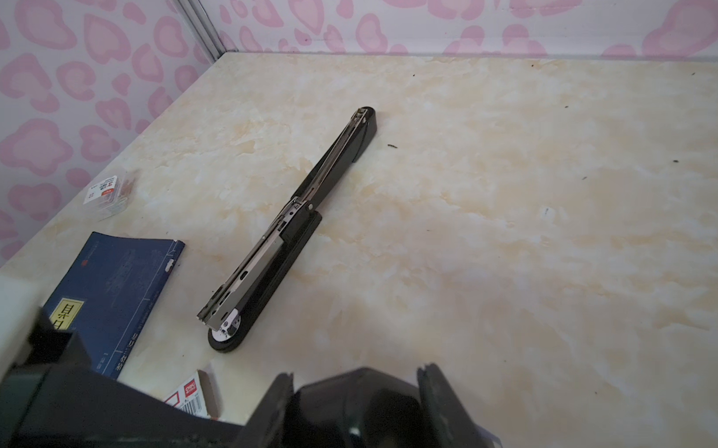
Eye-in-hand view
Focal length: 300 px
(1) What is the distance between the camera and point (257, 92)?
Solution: Around 50.1cm.
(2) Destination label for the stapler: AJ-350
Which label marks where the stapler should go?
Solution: The stapler should go to the spot labelled AJ-350.
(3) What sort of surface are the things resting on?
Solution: They are resting on a cream and beige tabletop with a marble-like look.
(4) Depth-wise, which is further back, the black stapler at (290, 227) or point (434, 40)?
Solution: Point (434, 40).
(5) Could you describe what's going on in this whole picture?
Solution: A long-arm stapler lies on a tabletop, with a book, a small box and a clear plastic container off to the left. Patterned panels stand along the back and left edges of the table. Dark gripper parts show at the bottom of the view.
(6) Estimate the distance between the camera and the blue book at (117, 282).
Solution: Around 32.9cm.
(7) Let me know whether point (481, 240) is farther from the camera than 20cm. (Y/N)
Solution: Y.
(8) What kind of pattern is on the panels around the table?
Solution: Pink hearts
